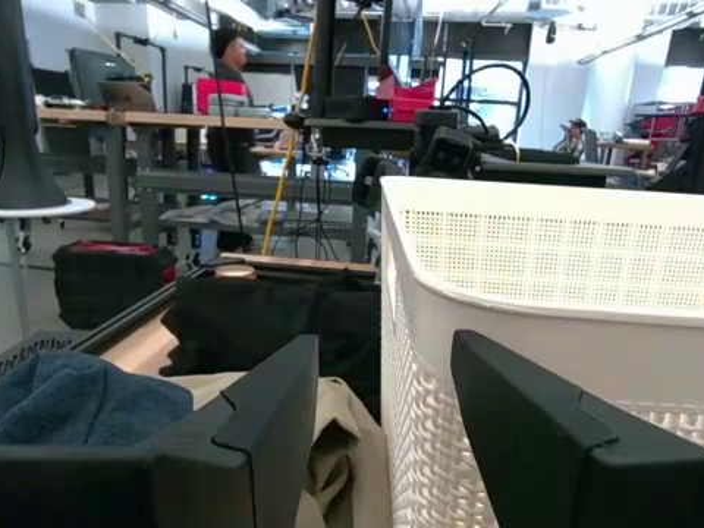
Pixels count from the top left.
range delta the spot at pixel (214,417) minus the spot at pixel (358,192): -52.2 centimetres
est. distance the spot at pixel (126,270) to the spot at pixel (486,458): 254.9 centimetres
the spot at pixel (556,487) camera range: 6.4 centimetres
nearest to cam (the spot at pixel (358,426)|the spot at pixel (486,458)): The spot at pixel (486,458)
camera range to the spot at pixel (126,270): 236.1 centimetres
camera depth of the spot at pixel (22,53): 151.8 centimetres
